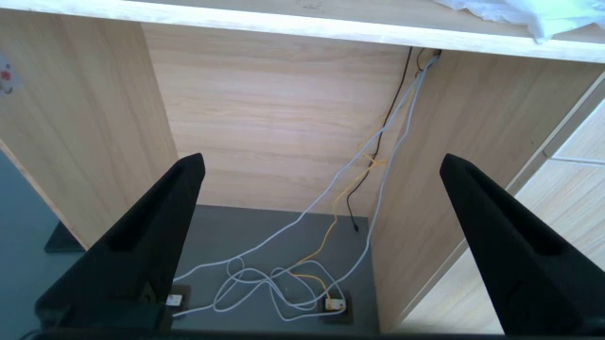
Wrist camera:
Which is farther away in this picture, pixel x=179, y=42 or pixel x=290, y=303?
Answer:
pixel x=290, y=303
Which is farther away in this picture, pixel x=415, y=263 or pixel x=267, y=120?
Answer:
pixel x=267, y=120
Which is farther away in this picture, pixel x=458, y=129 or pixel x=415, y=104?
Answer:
pixel x=415, y=104
